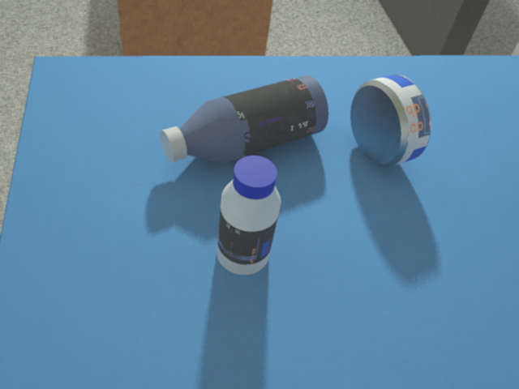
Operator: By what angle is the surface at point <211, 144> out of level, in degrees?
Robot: 72
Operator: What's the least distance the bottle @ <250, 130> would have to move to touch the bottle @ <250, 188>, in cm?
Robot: 6.5
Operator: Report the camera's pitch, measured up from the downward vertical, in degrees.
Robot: 41
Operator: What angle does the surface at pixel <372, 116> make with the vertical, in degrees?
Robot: 0
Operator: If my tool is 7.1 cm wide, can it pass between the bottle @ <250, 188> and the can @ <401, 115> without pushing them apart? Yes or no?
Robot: Yes
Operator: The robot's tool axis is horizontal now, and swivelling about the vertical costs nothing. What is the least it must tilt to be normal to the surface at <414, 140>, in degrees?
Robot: 17
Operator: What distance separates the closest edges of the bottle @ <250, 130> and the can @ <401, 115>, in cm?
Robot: 3.1
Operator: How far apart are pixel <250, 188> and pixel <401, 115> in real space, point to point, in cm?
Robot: 18.3
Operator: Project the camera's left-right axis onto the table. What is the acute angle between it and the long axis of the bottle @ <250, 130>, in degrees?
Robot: 30
